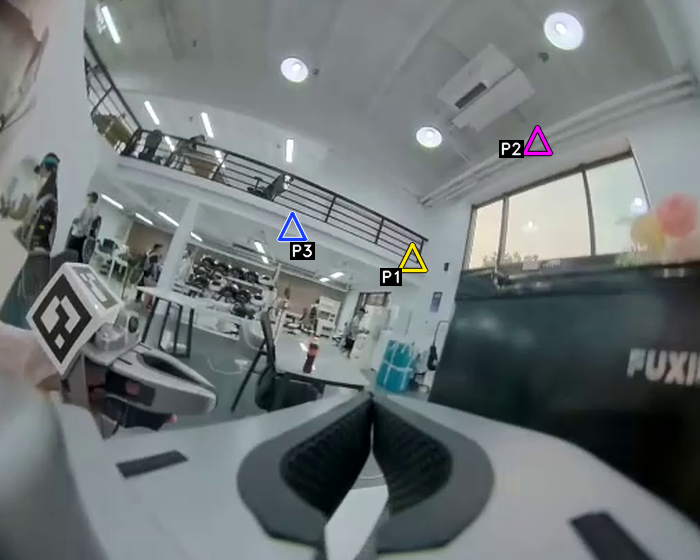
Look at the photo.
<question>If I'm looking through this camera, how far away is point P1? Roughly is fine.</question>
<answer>541cm.</answer>
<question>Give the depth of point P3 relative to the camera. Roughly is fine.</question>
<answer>412cm.</answer>
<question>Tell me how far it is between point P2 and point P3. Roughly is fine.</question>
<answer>487cm.</answer>
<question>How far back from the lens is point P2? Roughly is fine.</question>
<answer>245cm.</answer>
